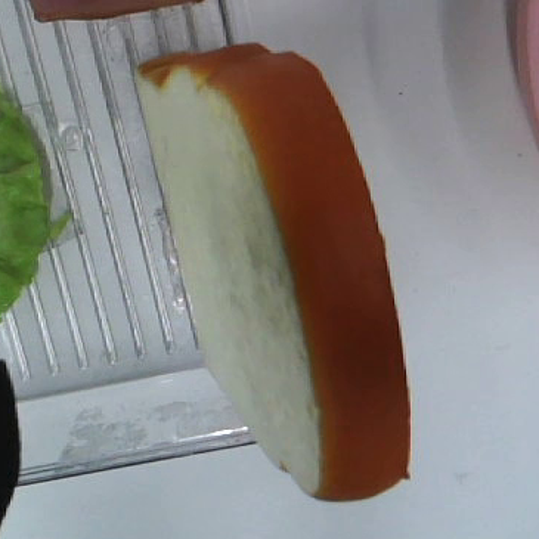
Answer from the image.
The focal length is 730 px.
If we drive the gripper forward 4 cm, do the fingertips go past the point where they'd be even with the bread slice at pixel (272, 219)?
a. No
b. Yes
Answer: b
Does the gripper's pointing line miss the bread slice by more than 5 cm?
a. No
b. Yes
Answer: a
